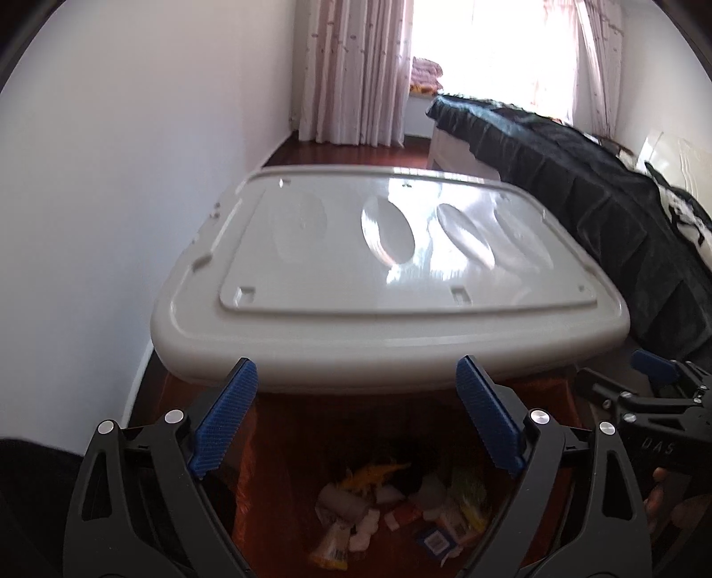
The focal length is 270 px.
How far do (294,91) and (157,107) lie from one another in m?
1.65

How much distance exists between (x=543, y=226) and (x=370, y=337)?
0.45 meters

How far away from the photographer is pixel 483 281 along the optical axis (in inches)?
12.04

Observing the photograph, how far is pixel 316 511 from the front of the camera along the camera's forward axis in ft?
1.12

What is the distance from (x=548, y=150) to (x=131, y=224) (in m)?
0.98

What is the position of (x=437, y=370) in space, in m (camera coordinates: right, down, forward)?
(0.066, 0.068, 0.216)

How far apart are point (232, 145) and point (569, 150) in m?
1.09

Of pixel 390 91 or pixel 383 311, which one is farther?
pixel 390 91

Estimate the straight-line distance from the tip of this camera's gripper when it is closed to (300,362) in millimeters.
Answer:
92

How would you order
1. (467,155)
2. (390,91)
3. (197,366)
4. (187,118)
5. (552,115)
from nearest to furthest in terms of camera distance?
(197,366) → (187,118) → (467,155) → (390,91) → (552,115)

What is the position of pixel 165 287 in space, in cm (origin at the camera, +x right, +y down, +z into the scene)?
(-21.3, -0.1, 24.7)

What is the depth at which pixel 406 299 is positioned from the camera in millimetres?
275

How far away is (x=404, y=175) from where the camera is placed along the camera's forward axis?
1.703 ft

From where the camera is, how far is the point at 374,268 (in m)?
0.31

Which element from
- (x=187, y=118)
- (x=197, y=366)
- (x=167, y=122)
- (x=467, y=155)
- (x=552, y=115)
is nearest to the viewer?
(x=197, y=366)

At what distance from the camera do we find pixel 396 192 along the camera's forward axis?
458mm

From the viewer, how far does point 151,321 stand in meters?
0.21

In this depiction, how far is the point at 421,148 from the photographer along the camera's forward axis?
2016 millimetres

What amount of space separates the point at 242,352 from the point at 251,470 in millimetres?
106

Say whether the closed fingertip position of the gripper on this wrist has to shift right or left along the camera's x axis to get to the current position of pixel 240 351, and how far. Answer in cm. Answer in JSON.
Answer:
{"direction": "left", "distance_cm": 9.7}

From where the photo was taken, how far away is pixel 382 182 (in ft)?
1.60

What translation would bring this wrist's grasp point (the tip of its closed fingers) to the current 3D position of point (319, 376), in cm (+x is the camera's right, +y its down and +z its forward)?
(-3.0, 3.4, 7.4)

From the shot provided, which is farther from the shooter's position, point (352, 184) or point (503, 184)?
point (503, 184)

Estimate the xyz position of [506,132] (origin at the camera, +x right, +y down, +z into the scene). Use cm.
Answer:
(46.4, -49.3, 66.6)

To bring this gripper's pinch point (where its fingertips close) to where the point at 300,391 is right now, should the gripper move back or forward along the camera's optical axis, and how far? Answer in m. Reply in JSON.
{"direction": "forward", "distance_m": 0.076}

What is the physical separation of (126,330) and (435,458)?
0.66 metres

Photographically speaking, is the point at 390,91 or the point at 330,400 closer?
the point at 330,400
